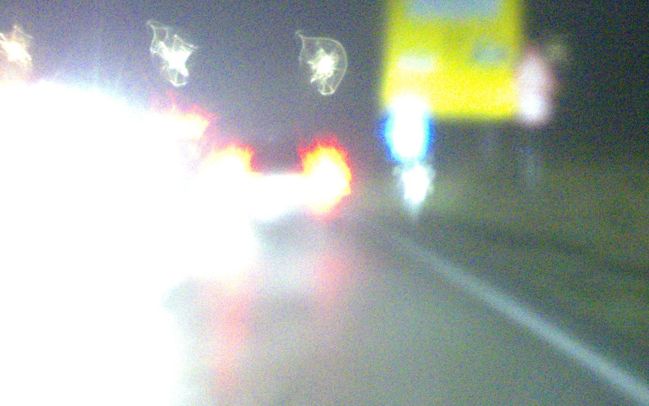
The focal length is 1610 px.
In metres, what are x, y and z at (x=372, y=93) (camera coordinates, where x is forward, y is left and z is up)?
(40.67, -1.20, 2.75)

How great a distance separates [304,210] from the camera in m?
21.3

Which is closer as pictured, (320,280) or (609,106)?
(609,106)

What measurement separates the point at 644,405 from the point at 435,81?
31558 millimetres

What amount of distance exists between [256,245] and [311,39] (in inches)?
784

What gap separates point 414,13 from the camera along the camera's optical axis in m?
40.5

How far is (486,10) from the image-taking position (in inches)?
1599

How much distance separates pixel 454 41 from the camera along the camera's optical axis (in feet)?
133

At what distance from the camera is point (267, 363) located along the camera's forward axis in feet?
35.5

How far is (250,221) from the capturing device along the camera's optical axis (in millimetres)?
21293

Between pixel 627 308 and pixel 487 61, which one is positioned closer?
pixel 627 308

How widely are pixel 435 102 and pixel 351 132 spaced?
89.1 inches

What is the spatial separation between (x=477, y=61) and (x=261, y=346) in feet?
97.7

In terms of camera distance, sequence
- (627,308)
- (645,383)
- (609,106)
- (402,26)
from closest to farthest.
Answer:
1. (645,383)
2. (627,308)
3. (609,106)
4. (402,26)

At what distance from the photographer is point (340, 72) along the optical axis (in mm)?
40705

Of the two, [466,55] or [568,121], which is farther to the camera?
[466,55]

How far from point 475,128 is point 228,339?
29.3m

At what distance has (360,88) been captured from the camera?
40658mm

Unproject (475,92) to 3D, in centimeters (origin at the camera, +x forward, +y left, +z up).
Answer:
(4073, -384, 276)

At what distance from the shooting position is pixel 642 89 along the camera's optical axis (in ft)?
103

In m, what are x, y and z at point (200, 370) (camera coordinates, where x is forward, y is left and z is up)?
(10.62, 0.82, -1.09)

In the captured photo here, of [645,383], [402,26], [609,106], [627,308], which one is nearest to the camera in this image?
[645,383]

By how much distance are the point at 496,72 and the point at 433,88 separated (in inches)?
65.2
